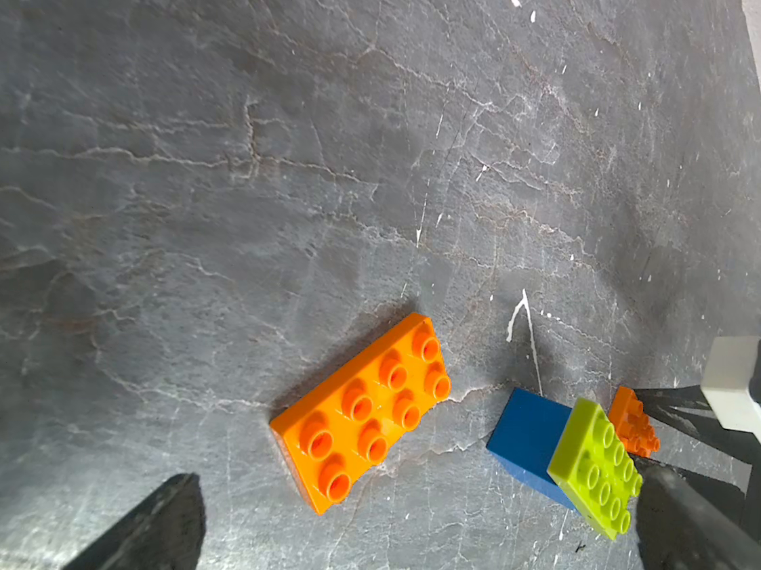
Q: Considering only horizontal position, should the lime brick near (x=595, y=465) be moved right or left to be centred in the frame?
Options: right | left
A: left
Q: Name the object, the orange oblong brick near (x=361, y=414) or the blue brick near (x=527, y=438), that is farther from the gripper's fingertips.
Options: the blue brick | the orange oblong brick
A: the blue brick
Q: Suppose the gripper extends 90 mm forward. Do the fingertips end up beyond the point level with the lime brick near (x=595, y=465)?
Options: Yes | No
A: Yes
